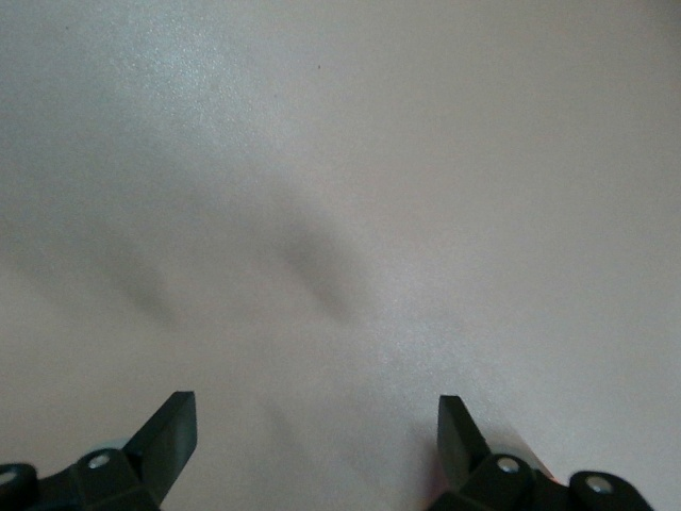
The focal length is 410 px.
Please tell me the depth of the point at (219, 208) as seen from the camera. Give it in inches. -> 8.3 in.
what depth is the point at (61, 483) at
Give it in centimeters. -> 10.1 cm.
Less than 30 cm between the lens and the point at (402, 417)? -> Yep.
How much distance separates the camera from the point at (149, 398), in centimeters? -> 21.5 cm.
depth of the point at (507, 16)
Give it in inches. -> 8.6 in.
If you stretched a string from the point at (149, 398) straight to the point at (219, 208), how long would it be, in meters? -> 0.107 m.
